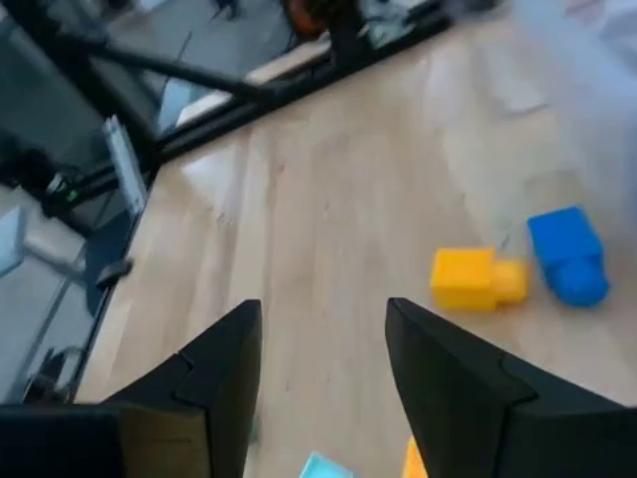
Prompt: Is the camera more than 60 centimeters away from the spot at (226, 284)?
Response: no

